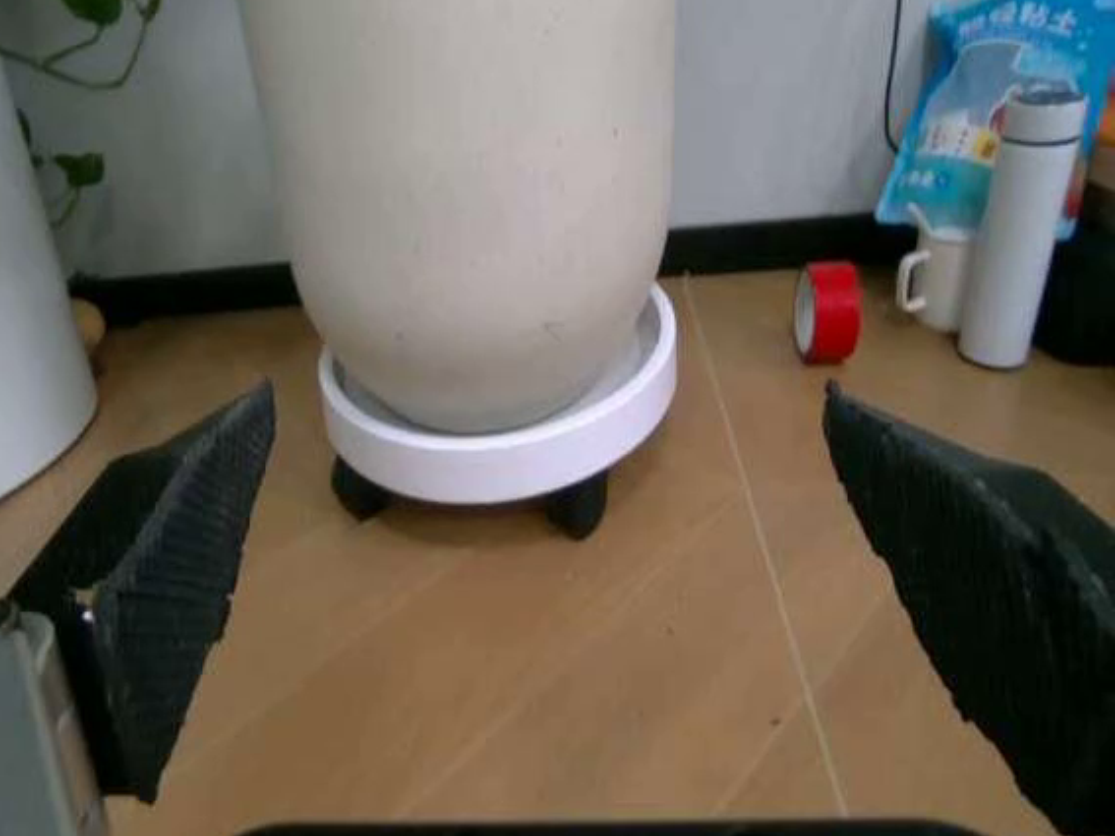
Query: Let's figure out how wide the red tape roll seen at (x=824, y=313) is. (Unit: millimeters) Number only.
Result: 80
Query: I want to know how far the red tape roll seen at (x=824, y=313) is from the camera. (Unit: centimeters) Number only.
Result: 74.7
